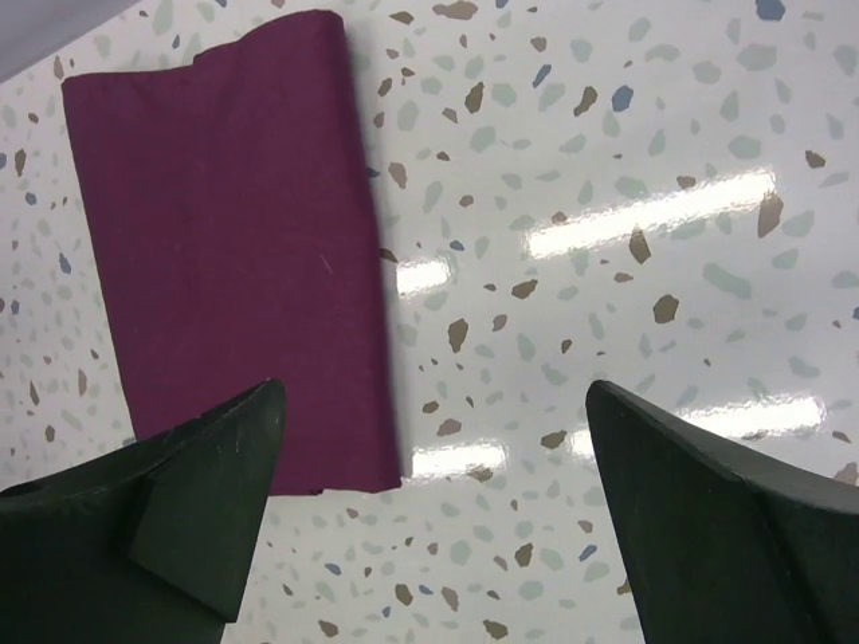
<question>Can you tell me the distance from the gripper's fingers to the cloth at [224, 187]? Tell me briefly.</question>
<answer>31.1 centimetres.</answer>
